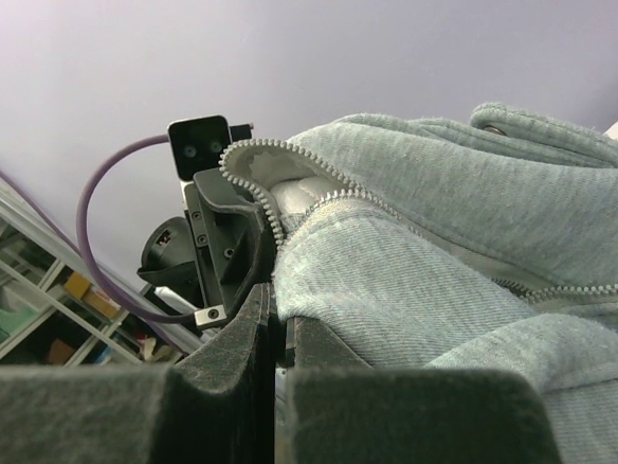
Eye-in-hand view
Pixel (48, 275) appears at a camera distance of 85.1 in.
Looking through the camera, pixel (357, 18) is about 24.9 in away.
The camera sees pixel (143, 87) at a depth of 25.9 in.
